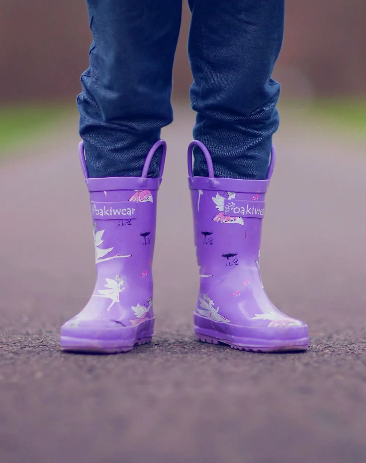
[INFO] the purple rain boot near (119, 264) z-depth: 41.5 inches
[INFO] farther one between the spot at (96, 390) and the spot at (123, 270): the spot at (123, 270)
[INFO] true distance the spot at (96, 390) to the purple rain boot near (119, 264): 8.3 inches
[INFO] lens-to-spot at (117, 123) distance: 40.5 inches
